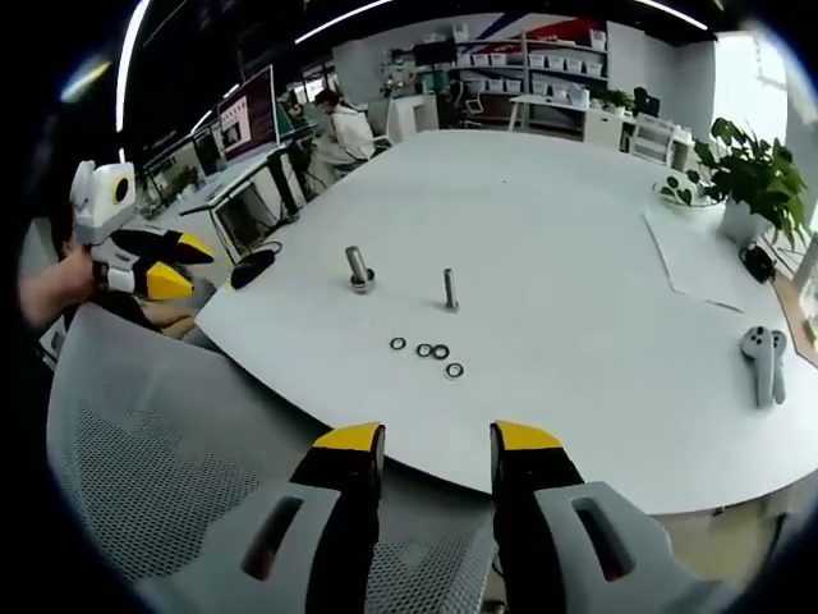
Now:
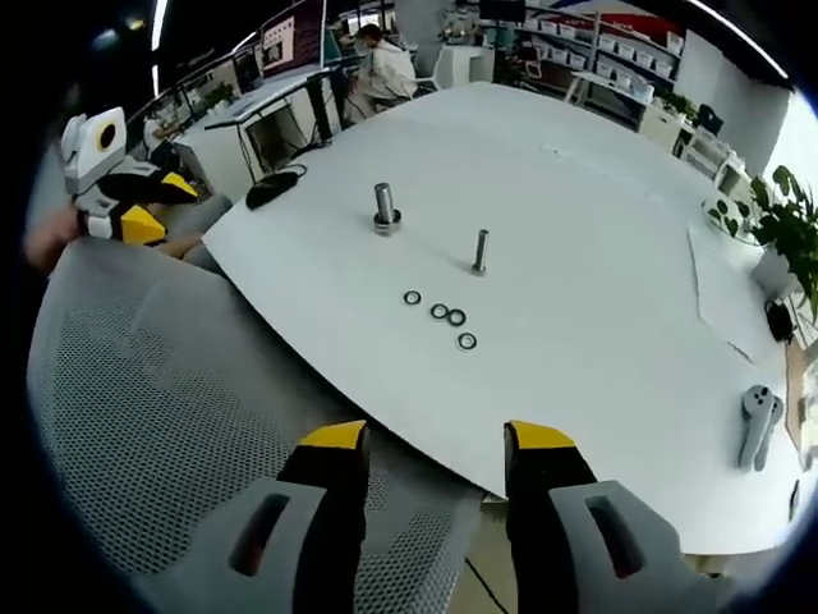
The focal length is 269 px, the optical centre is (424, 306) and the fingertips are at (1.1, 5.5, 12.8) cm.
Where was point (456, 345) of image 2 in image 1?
[445, 375]
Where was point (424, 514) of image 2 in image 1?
[442, 538]
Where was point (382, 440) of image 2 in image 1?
[396, 475]
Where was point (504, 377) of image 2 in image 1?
[494, 395]
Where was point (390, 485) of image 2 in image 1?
[407, 515]
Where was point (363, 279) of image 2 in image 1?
[350, 335]
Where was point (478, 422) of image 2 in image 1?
[478, 440]
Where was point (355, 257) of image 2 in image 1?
[340, 318]
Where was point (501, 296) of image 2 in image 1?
[479, 324]
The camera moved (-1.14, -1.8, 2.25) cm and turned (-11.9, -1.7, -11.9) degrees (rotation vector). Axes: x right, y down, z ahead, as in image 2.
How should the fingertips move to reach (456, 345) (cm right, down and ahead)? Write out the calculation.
Match in image 1: (445, 375)
Lens distortion: too large to triangulate
Estimated depth ~ 25.9 cm
Right of the camera = (x - centre x) * depth / focal length = (456 - 424) * 25.9 / 269 = 3.1 cm
Down from the camera = (y - centre y) * depth / focal length = (345 - 306) * 25.9 / 269 = 3.8 cm
From the fingertips = (right, down, depth) - fingertips = (3.1, 3.8, 25.9) - (1.1, 5.5, 12.8) = (2.0, -1.7, 13.1) cm
If I closed now, would that point be between the fingertips? no
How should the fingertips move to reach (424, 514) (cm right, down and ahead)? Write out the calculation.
Match in image 1: (442, 538)
Lens distortion: too large to triangulate
Estimated depth ~ 16.3 cm
Right of the camera ~ 0.1 cm
Down from the camera ~ 16.2 cm
From the fingertips = (right, down, depth) - fingertips = (0.1, 16.2, 16.3) - (1.1, 5.5, 12.8) = (-1.0, 10.7, 3.5) cm
If I closed now, would that point be between the fingertips? no
